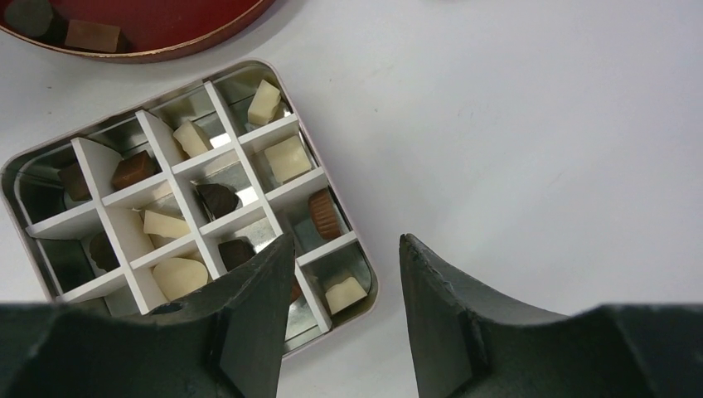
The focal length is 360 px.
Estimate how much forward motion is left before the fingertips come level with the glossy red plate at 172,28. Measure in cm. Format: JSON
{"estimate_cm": 21}

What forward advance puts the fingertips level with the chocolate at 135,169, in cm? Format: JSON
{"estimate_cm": 8}

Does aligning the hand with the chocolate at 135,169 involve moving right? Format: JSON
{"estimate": false}

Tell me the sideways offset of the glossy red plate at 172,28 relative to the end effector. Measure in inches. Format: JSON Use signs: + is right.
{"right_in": -6}

